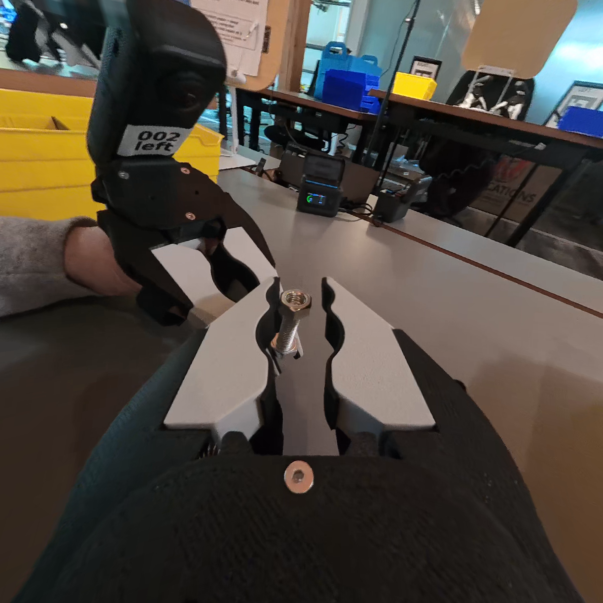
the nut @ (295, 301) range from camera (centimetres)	14
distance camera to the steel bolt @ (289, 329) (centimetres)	14
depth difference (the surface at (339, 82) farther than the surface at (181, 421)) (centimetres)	147
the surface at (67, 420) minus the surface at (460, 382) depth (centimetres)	-8
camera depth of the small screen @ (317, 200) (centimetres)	45
